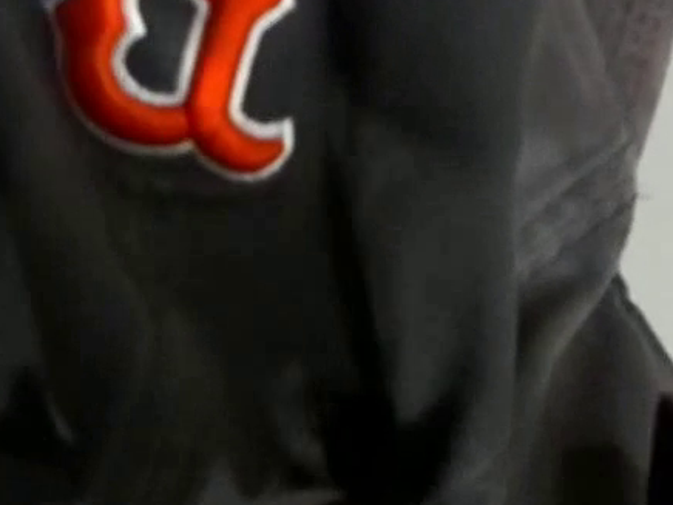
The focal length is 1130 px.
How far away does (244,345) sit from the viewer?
136 mm

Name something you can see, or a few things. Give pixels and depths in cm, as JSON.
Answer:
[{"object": "dark baseball cap", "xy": [204, 318], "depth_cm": 13.5}]

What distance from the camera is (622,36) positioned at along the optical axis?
145mm

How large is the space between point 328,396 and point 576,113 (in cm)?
4.5

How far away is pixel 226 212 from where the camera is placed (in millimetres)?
132

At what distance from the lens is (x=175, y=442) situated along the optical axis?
13.3cm

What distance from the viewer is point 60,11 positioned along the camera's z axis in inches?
4.80

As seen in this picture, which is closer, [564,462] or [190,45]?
[190,45]

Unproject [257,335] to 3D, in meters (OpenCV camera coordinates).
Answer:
(-0.010, 0.010, 0.136)

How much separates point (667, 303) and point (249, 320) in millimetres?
431

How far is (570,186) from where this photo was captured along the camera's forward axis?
139 millimetres

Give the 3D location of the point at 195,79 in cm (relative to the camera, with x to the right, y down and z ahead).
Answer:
(-1.5, -1.8, 12.5)

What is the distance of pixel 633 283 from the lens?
1.768 feet

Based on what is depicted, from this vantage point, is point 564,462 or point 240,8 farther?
point 564,462

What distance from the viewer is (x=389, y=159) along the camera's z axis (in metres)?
0.129

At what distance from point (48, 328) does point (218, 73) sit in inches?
1.39

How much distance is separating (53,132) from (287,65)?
27mm
